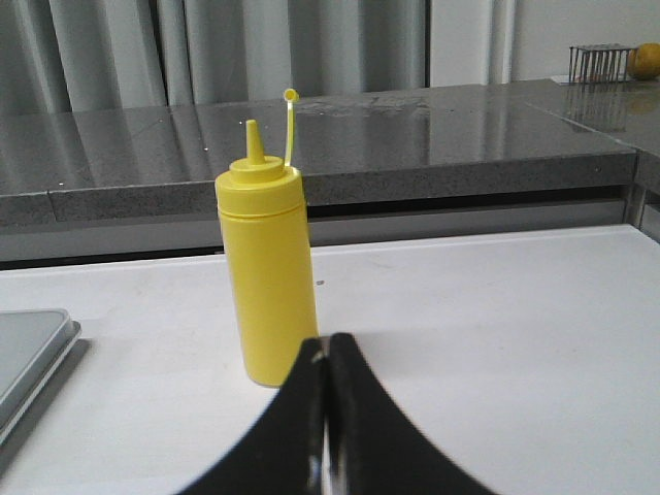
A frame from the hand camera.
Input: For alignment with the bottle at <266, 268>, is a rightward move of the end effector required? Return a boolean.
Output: false
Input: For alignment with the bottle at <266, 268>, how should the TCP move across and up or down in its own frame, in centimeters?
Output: left: 4.7, down: 7.5
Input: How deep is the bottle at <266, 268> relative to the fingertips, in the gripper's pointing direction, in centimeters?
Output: 22.4
